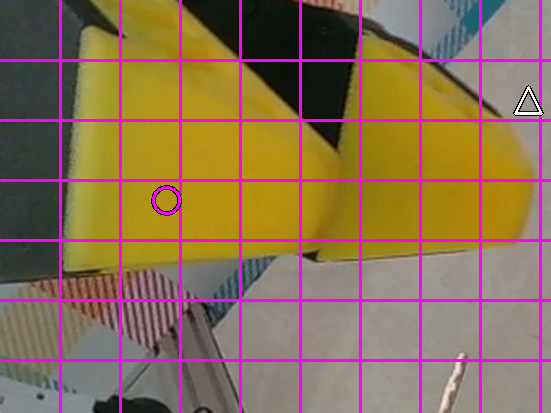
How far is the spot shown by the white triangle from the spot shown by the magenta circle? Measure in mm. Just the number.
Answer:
565
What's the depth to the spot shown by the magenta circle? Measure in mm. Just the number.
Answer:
104
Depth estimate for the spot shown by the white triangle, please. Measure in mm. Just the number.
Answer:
610
